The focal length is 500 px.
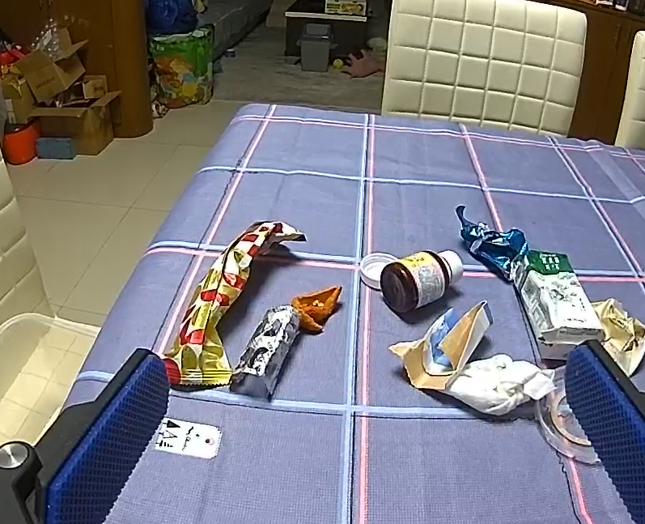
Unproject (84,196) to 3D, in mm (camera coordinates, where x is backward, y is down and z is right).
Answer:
(-1955, -256, -1028)

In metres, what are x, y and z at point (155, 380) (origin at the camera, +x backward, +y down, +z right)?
(-0.112, 0.029, -0.040)

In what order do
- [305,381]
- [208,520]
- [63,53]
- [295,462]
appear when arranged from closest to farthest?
[208,520]
[295,462]
[305,381]
[63,53]

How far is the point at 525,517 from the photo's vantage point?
274 mm

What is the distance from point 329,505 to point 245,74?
3.322 metres

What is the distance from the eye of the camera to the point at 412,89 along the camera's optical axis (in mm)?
909

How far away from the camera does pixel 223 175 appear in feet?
1.974

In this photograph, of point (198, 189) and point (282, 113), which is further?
point (282, 113)

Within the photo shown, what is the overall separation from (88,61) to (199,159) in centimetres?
79.0

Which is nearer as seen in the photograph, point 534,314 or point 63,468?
point 63,468

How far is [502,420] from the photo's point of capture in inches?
13.32

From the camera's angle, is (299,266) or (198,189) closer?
(299,266)

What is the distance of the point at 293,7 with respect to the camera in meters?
3.392

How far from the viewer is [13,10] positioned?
6.478 ft

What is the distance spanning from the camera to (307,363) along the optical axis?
0.381m

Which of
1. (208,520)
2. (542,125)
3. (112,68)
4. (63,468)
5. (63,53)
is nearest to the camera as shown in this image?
(63,468)

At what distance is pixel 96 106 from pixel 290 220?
204.0 cm

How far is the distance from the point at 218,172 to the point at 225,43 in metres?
3.258

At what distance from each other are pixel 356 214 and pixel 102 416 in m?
0.471

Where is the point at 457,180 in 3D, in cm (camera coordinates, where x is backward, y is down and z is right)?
(-61.6, -10.4, 17.3)

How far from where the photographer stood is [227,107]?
9.077 feet

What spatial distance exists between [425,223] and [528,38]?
56.0cm

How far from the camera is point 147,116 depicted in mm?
2425
